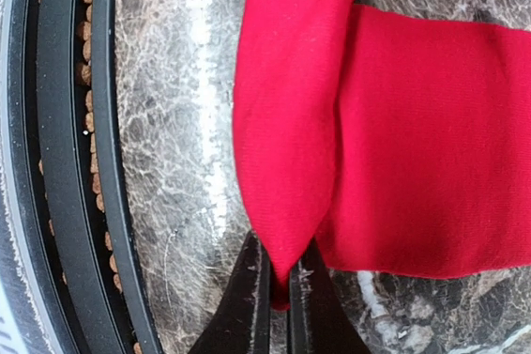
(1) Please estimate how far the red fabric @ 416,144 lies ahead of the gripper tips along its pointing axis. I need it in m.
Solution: 0.020 m
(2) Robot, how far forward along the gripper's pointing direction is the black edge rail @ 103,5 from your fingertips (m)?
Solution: 0.058 m
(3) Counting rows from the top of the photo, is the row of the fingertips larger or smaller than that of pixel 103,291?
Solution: smaller
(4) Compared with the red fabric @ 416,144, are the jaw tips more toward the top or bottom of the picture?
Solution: bottom
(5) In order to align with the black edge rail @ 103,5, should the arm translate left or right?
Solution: left
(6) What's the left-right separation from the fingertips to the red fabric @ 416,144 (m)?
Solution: right 0.038 m
